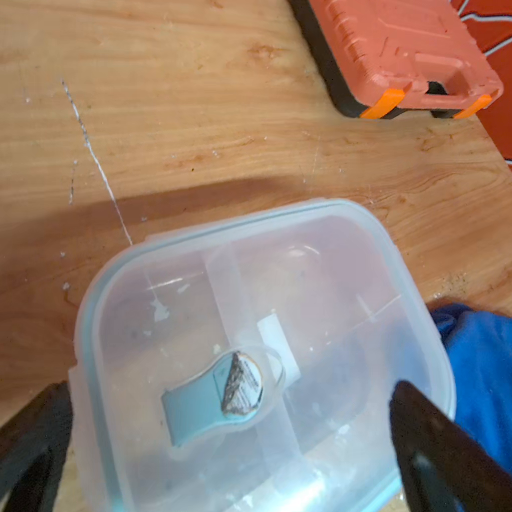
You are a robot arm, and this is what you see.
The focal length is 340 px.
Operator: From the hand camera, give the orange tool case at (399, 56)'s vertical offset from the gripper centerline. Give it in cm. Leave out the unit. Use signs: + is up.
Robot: 6.1
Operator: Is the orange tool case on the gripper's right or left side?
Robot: right
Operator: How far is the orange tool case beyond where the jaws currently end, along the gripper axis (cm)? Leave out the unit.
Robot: 32.9
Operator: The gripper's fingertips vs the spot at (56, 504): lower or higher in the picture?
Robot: higher
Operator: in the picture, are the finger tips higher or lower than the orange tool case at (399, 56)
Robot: lower
